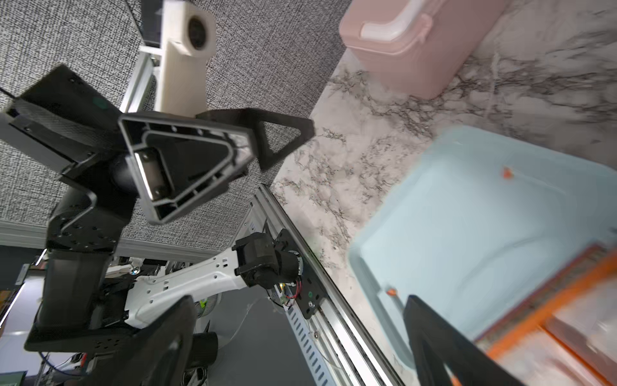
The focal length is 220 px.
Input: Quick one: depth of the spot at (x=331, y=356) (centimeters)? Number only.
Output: 38.4
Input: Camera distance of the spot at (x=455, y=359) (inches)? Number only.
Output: 2.6
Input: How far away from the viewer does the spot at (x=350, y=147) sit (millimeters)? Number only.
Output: 498
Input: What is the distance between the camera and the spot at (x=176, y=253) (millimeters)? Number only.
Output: 697
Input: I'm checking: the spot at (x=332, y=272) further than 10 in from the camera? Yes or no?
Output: Yes.
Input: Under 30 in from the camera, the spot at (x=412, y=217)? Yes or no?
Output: Yes.
